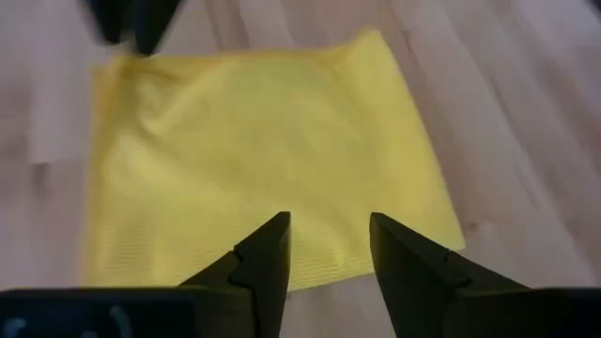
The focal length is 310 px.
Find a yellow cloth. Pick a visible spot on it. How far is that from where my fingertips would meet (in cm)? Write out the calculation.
Where the fingertips would meet: pixel (331, 225), depth ≈ 11.0 cm
Yellow cloth: pixel (245, 135), depth ≈ 19.5 cm
Ahead = object depth − fingertip depth = 19.5 − 11.0 = 8.5 cm
Right of the fingertips ≈ -4.7 cm
Down from the fingertips ≈ -4.2 cm
Straight-line distance = √(ahead² + right² + down²) = √(8.5² + (-4.7)² + (-4.2)²) = 10.6 cm
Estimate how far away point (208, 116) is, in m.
0.195
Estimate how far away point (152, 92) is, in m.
0.196
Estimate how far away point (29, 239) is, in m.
0.163
